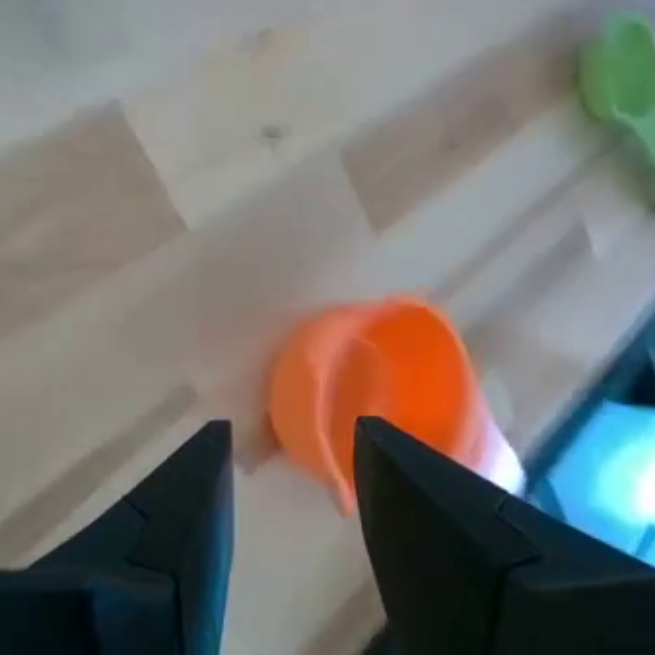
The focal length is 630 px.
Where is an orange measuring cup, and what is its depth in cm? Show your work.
Position in the image: (374, 360)
Endpoints: (279, 441), (471, 361)
Apparent span = √((471 − 279)² + (441 − 361)²) = 208 px
Physical span ≈ 8.6 cm
Depth = focal length × physical span / apparent span = 630 × 8.6 / 208 = 26.0 cm
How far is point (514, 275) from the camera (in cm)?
36.7
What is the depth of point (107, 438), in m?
0.234
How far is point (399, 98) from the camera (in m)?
0.307
